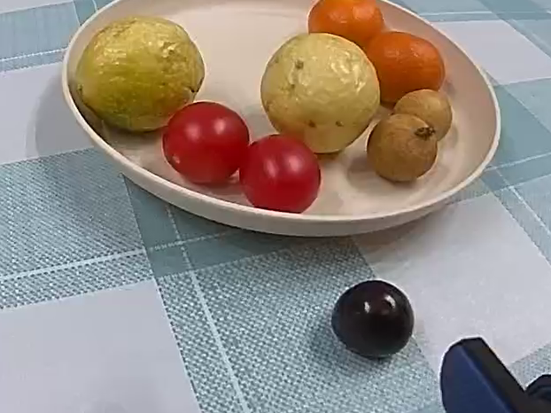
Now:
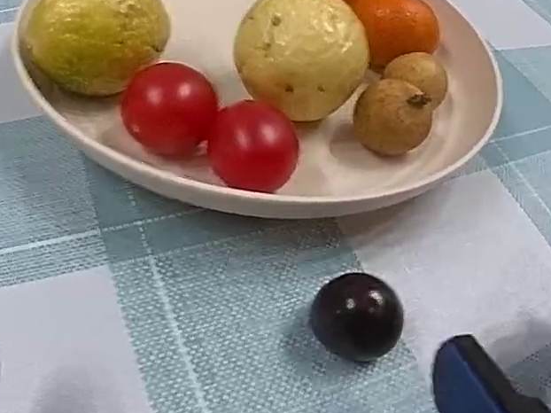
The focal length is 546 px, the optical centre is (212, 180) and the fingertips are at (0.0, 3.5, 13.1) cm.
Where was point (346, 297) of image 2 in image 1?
[363, 301]
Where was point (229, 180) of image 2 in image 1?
[260, 204]
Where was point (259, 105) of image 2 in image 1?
[284, 138]
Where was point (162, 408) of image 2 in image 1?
[205, 399]
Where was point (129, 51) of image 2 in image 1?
[171, 92]
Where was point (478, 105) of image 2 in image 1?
[481, 135]
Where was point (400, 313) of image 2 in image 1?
[411, 315]
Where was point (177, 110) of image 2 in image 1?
[213, 144]
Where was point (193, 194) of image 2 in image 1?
[229, 215]
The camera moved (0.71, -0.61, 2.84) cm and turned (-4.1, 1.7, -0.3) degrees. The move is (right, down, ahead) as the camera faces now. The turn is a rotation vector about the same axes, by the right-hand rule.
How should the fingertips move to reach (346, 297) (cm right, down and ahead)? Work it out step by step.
Match in image 1: (363, 301)
Lens distortion: small
Without the rotation = (363, 301) rotated by (4.1, -1.7, 0.3) degrees = (343, 261)
Shift in y = 261 - 297 = -36 px
Pixels from centre = 261 - 180 = 81 px
Depth = (focal length * move down - pixels from centre * move ahead) / shift = (546 * (-0.61) - 81 * 2.84) / (-36) = (-333.06 - 230.04) / (-36) = -563.1 / (-36) = 15.6 cm
Right of the camera ≈ 4.0 cm
Down from the camera ≈ 3.5 cm
Offset = (right, down, depth) - fingertips = (4.0, 3.5, 15.6) - (0.0, 3.5, 13.1) = (4.0, 0.0, 2.5) cm
Between the fingers? no
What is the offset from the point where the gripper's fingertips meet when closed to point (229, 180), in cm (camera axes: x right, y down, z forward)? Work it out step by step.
Match in image 1: (260, 204)
Lens distortion: small
Without the rotation = (260, 204) rotated by (4.1, -1.7, 0.3) degrees = (244, 165)
Shift in x = 244 - 229 = 15 px
Pixels from centre = 244 - 212 = 32 px
Depth = (focal length * move right - pixels from centre * move ahead) / shift = (546 * 0.71 - 32 * 2.84) / 15 = (387.66 - 90.88) / 15 = 296.78 / 15 = 19.8 cm
Right of the camera = (x - centre x) * depth / focal length = (229 - 212) * 19.8 / 546 = 0.6 cm
Down from the camera = (y - centre y) * depth / focal length = (180 - 180) * 19.8 / 546 = 0.0 cm
Offset = (right, down, depth) - fingertips = (0.6, 0.0, 19.8) - (0.0, 3.5, 13.1) = (0.6, -3.5, 6.7) cm
Between the fingers? no
